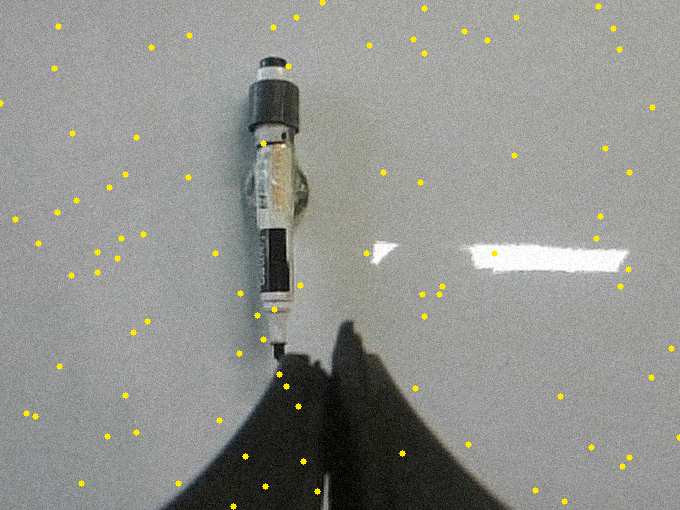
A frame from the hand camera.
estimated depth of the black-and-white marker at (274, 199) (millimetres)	337
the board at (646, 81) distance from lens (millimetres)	373
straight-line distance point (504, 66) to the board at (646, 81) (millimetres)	69
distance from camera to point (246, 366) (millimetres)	357
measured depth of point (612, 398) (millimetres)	360
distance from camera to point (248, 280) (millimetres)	360
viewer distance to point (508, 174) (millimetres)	368
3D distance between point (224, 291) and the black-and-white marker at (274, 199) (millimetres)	54
